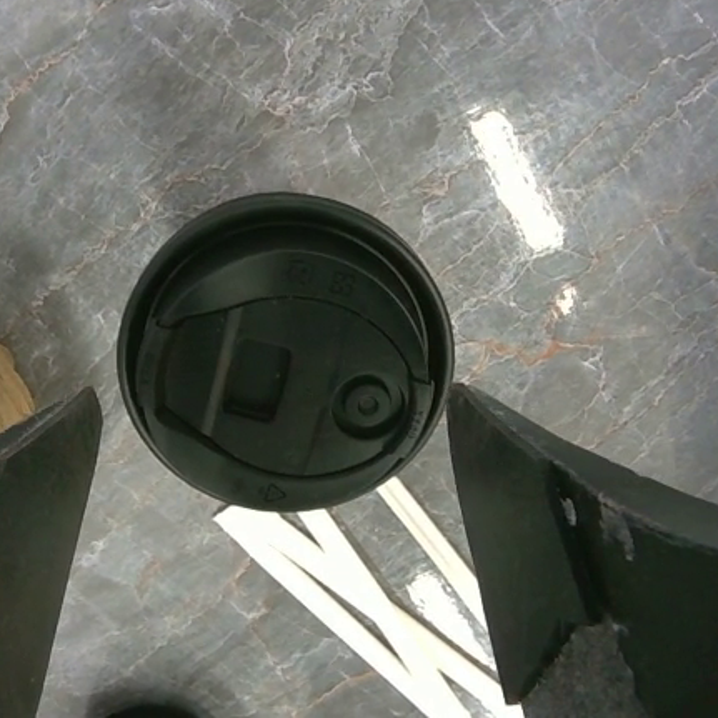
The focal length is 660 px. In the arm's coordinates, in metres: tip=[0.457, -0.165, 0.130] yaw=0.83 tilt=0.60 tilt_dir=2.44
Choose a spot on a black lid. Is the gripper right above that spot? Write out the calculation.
Black lid: pixel (284, 352)
Spot straight below the gripper: (273, 381)
Offset right in the picture: about 0.002 m
Offset up in the picture: about 0.008 m
Picture right, in the arm's axes = (cos(yaw), sin(yaw)) = (cos(0.83), sin(0.83)) = (0.675, 0.738)
Picture up, in the arm's axes = (-sin(yaw), cos(yaw)) = (-0.738, 0.675)
Move = offset right * picture right + offset up * picture up = 0.002 * (0.675, 0.738) + 0.008 * (-0.738, 0.675) = (-0.005, 0.007) m
Target = tip + move = (0.457, -0.165) + (-0.005, 0.007) = (0.452, -0.158) m
Length of the move = sqrt((-0.005)^2 + 0.007^2) = 0.009 m
Lined up (within 0.02 m)? 0.009 < 0.02, so yes
